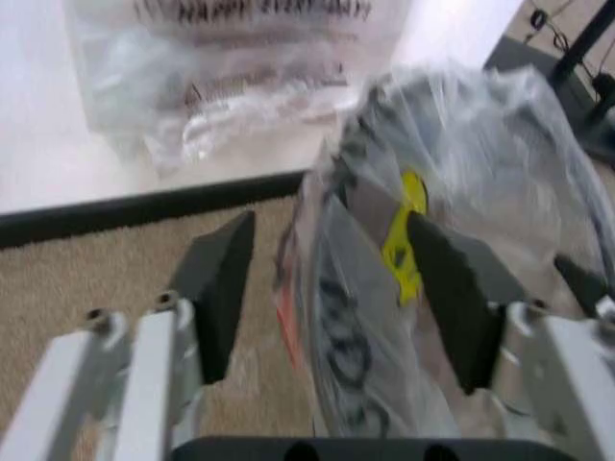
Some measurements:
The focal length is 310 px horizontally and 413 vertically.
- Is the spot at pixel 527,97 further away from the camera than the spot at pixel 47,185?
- No
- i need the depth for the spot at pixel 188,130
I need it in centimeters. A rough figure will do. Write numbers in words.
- Thirty-three centimetres
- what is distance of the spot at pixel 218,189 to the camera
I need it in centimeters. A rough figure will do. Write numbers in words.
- Fifty-four centimetres
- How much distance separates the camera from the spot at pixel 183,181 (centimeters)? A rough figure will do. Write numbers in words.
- Fifty centimetres
